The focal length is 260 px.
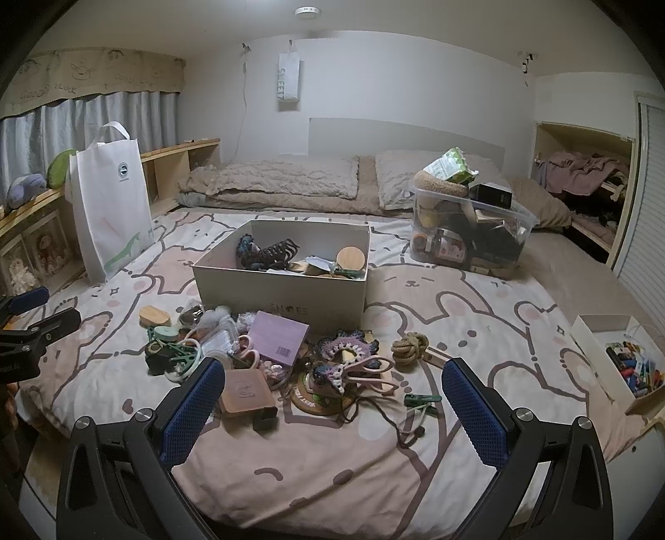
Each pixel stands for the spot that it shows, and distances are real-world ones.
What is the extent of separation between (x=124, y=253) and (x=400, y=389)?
2.572ft

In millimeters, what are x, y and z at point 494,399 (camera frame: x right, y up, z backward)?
(57, -41, -73)

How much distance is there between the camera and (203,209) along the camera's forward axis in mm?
1034

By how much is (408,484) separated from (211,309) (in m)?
0.429

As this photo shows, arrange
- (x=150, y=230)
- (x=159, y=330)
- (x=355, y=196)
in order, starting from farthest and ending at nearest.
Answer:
(x=355, y=196) > (x=150, y=230) > (x=159, y=330)

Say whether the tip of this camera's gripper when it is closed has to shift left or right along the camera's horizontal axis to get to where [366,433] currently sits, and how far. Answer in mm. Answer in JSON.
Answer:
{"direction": "right", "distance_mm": 38}

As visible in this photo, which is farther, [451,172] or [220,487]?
[451,172]

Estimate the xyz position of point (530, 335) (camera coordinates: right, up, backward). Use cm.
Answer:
(41.4, -10.6, -41.8)

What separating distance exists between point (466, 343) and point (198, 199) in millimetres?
1184

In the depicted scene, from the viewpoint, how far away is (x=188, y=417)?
0.234 feet

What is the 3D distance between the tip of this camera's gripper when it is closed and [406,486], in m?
0.220

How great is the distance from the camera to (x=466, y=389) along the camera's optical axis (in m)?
0.085

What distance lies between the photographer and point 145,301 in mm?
485

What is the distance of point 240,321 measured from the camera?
0.410 meters

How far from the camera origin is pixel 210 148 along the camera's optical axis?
130.4 centimetres

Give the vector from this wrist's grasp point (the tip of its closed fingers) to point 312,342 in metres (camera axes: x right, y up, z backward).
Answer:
(-0.038, -0.058, -0.293)

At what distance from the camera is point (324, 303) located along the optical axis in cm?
40.6

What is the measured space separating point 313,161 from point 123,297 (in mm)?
1017

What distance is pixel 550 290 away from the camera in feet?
1.830

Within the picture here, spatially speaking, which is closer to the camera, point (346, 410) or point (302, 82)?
point (346, 410)

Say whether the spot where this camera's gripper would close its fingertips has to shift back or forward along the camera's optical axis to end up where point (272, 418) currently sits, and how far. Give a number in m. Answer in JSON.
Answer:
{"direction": "forward", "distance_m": 0.158}

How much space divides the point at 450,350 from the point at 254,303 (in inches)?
13.87

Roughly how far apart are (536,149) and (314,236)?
159.9 centimetres

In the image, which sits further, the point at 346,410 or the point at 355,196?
the point at 355,196

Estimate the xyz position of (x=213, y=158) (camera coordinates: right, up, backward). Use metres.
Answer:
(-0.770, 0.802, -1.344)

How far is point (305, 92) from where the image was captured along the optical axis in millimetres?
1119

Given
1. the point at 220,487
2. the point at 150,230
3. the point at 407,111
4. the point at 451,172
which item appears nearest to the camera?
the point at 220,487
